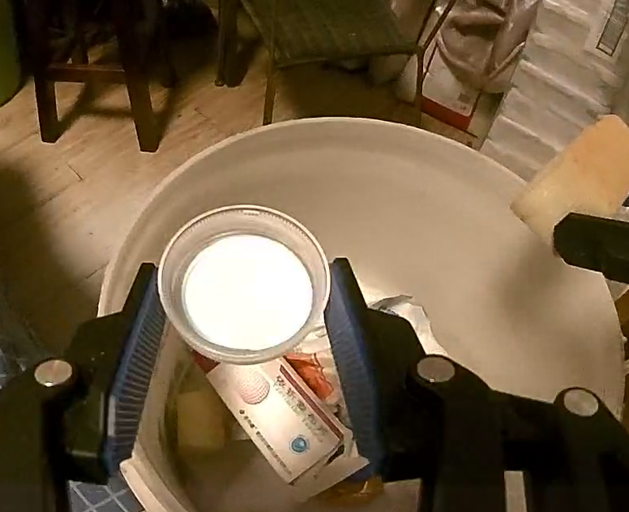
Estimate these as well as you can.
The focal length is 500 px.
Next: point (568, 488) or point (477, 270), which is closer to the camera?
point (568, 488)
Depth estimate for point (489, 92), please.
about 103.4 centimeters
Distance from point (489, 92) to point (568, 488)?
about 110.5 centimeters
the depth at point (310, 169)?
about 29.6 centimeters
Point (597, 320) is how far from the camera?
about 23.1 centimeters
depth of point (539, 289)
about 27.4 centimeters
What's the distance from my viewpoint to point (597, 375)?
about 22.1 centimeters
